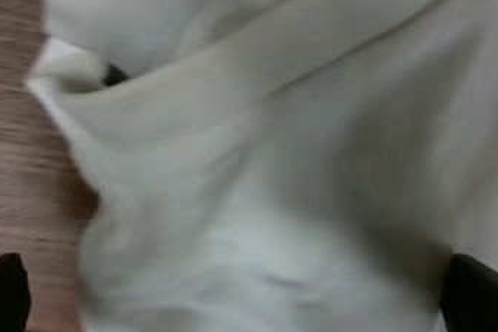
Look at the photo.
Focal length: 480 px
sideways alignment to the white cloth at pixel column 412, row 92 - Right by 3.5 cm
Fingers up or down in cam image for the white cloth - Up
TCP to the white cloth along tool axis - 1.5 cm
